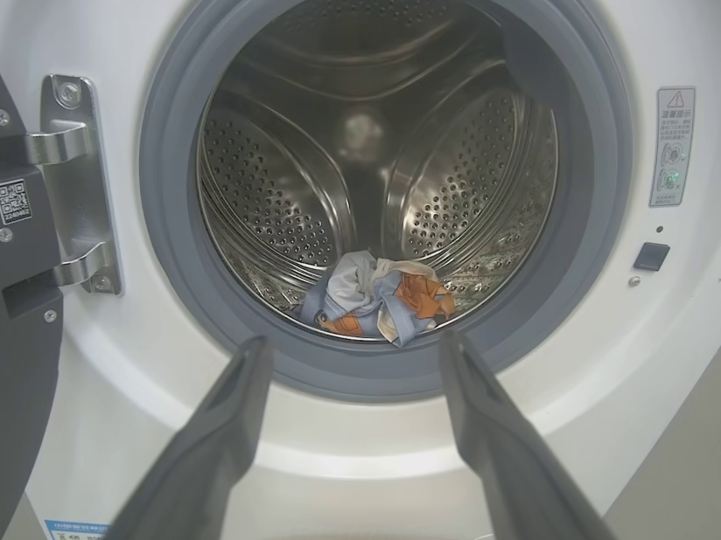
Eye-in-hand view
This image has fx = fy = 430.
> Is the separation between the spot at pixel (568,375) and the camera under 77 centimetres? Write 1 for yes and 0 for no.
1
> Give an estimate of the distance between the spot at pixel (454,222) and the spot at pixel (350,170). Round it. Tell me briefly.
approx 17 centimetres
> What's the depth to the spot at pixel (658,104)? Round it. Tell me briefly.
Estimated at 25 centimetres.
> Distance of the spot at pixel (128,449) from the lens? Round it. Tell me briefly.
Maybe 34 centimetres.
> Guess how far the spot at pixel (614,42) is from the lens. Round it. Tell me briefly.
Roughly 24 centimetres from the viewpoint.
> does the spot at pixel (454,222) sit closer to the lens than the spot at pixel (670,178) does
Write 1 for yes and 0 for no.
0
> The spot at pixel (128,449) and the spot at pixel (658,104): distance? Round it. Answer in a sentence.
I'd say 45 centimetres.
